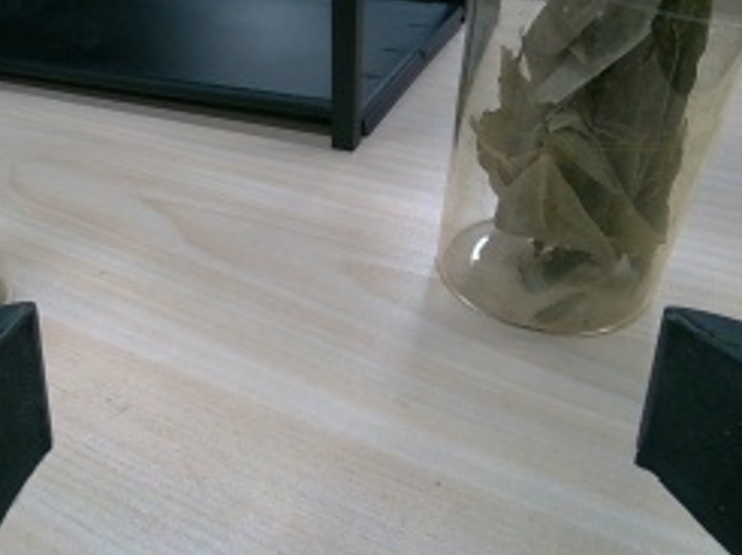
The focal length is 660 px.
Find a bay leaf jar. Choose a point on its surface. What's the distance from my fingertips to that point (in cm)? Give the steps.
Where the fingertips would meet: at (331, 322), depth ≈ 11.2 cm
Bay leaf jar: at (616, 16), depth ≈ 13.8 cm
Forward = object depth − fingertip depth = 13.8 − 11.2 = 2.6 cm
Right of the fingertips ≈ 6.3 cm
Down from the fingertips ≈ -6.3 cm
Straight-line distance = √(forward² + right² + down²) = √(2.6² + 6.3² + (-6.3)²) = 9.3 cm
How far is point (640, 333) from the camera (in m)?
0.186
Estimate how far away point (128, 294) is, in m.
0.208
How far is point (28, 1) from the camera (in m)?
0.455
